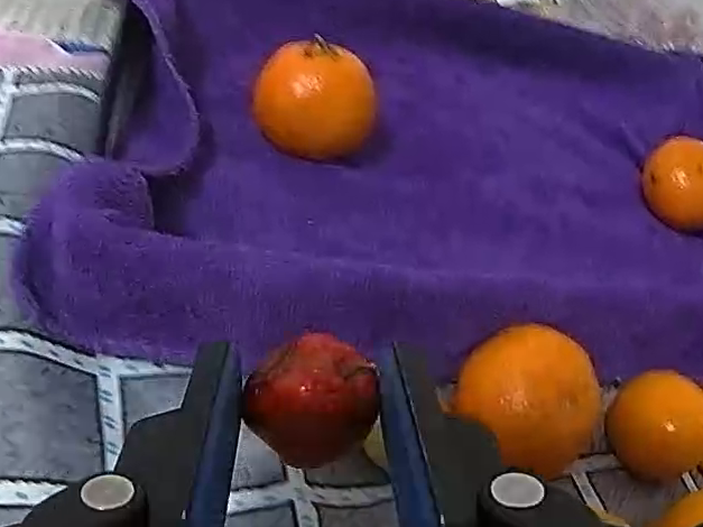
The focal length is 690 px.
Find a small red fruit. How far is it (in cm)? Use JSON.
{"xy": [310, 400], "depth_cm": 11.2}
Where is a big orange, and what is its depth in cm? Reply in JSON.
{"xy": [528, 380], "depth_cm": 15.6}
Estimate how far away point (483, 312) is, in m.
0.171
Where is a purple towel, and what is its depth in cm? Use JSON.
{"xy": [490, 203], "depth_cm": 25.8}
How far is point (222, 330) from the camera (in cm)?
16.1
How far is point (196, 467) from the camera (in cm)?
8.2
